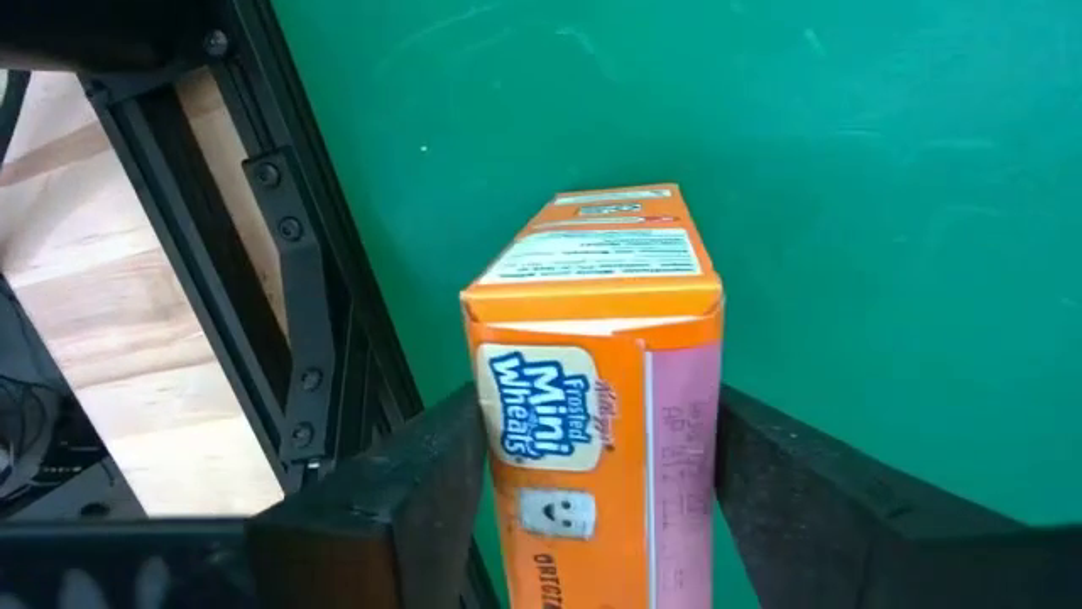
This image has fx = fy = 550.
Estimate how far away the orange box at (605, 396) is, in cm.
8.6
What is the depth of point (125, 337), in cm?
24.5
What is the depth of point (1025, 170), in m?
0.177
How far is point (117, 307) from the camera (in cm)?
23.9
